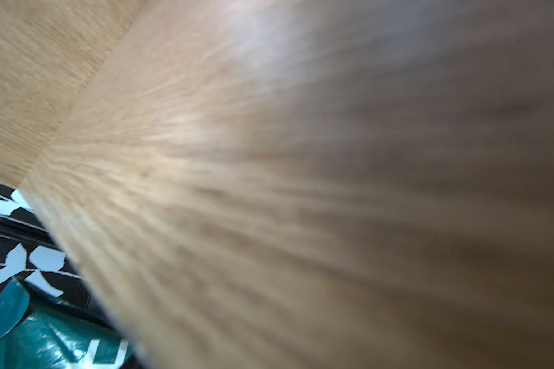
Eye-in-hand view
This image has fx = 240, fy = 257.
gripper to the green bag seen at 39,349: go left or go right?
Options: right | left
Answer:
left
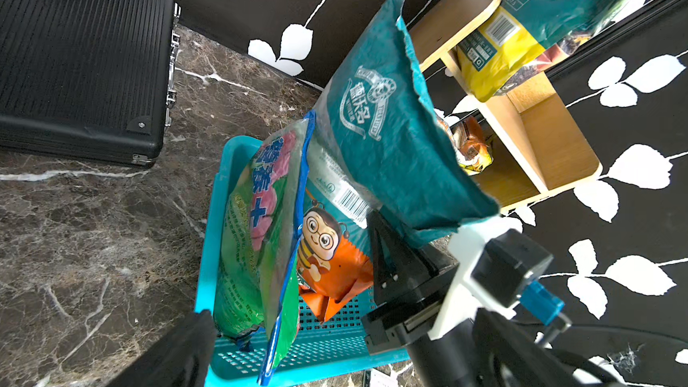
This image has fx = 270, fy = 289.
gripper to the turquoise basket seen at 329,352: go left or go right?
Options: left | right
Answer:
left
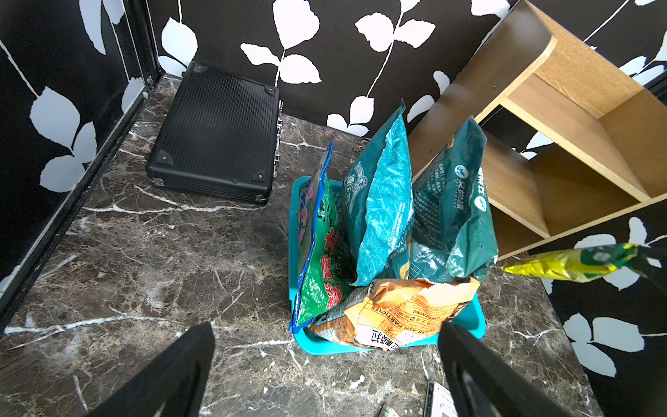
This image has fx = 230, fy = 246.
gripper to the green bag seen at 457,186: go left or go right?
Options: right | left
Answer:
right
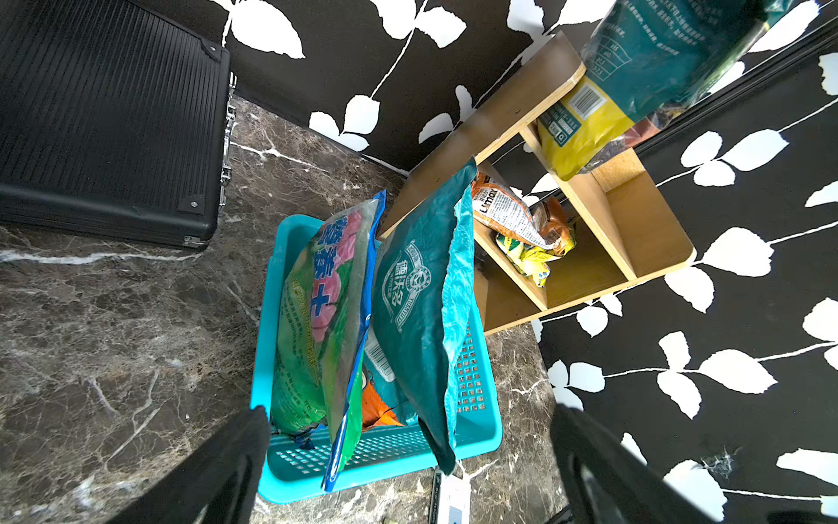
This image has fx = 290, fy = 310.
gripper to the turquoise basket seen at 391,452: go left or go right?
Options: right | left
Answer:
left
